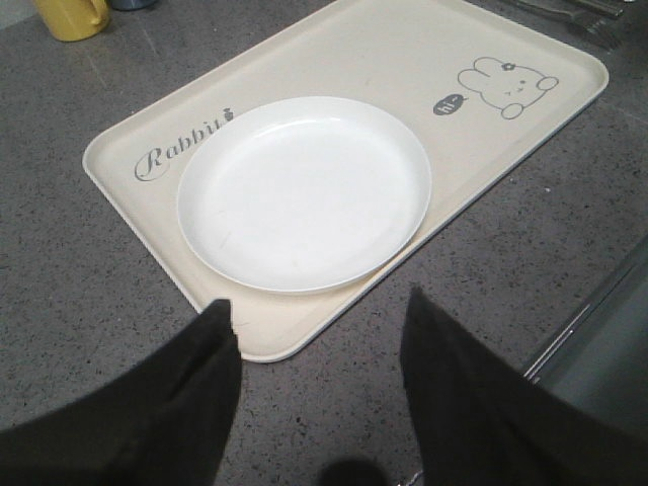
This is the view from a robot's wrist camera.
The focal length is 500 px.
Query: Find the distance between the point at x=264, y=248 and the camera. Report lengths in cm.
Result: ~34.5 cm.
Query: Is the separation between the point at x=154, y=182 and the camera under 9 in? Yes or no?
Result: No.
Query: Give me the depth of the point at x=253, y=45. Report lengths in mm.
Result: ~502 mm.
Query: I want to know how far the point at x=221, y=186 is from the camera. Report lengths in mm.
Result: ~385 mm.
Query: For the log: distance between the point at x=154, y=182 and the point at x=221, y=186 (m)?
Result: ~0.057 m.
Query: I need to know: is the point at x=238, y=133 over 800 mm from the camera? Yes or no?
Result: No.
